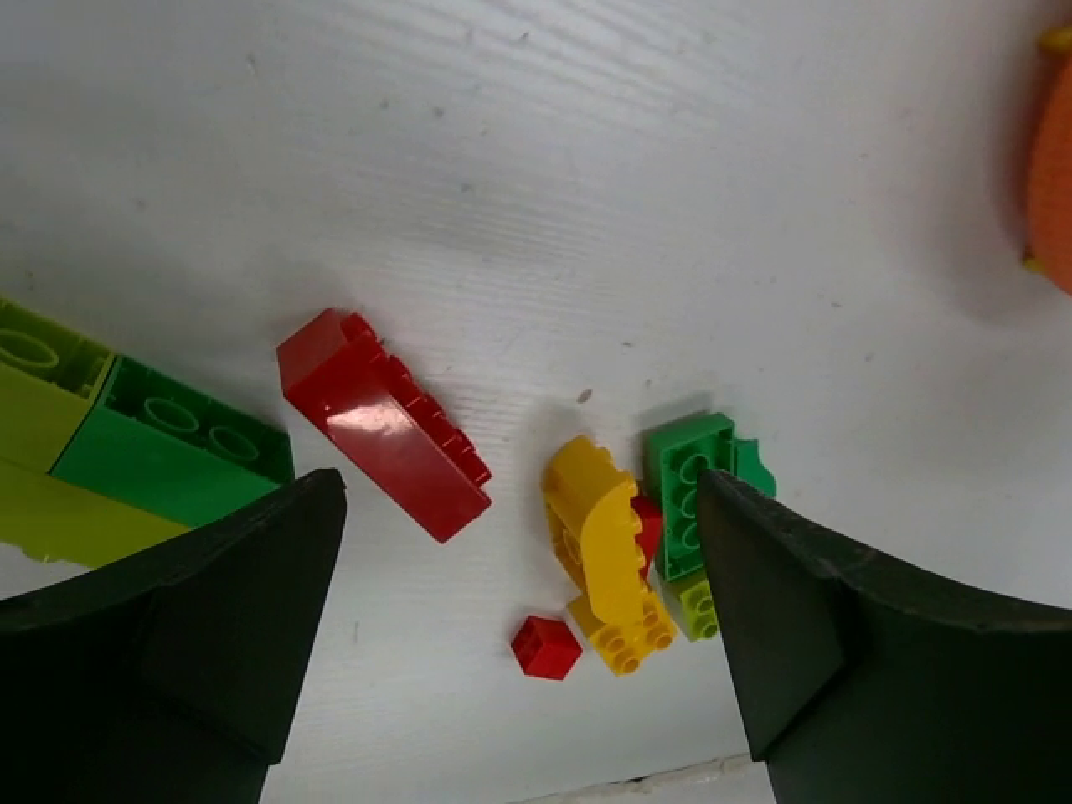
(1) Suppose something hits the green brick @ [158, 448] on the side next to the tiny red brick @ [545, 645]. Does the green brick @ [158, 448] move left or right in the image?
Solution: left
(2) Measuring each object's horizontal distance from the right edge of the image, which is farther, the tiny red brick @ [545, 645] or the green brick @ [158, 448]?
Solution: the green brick
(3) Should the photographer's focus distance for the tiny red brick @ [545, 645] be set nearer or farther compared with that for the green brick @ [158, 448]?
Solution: farther
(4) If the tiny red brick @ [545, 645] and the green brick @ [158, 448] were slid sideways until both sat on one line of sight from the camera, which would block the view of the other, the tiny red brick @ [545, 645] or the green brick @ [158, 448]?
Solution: the green brick
